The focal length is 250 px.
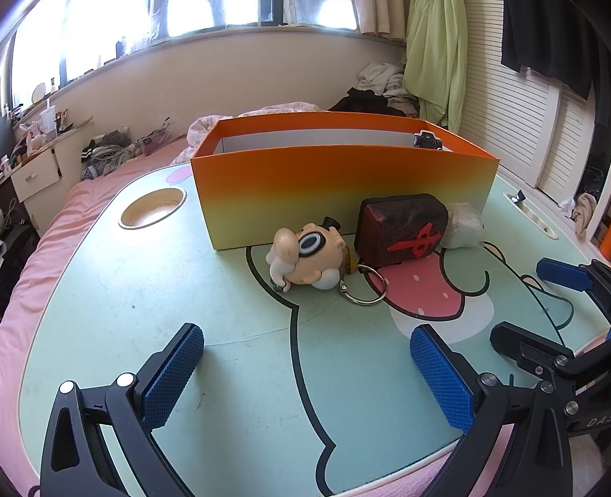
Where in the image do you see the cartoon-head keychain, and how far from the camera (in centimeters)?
(307, 254), 11.8 centimeters

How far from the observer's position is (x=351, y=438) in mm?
74

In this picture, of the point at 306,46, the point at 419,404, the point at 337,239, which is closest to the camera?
the point at 419,404

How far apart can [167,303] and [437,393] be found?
0.472 feet

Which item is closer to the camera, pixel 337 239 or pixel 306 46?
pixel 337 239

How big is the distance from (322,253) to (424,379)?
0.079 metres

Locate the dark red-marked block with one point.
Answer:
(401, 235)

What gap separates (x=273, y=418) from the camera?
8.1 centimetres

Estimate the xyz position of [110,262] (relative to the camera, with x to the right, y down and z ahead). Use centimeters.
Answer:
(-15.9, 0.9, 15.4)

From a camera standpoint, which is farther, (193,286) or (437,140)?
(437,140)

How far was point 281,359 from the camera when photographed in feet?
0.340

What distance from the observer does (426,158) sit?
14.0 cm

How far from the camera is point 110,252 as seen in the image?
0.535 feet

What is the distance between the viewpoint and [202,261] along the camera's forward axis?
0.155m

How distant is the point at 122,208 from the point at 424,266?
12.08 inches

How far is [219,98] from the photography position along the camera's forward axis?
3.393 feet

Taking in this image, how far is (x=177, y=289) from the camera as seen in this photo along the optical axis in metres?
0.135

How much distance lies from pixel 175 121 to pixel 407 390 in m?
1.401

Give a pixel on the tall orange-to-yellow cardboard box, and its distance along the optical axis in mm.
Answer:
(343, 188), 144 mm

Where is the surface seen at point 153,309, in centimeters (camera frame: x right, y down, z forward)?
(-9.0, 3.5, 12.2)
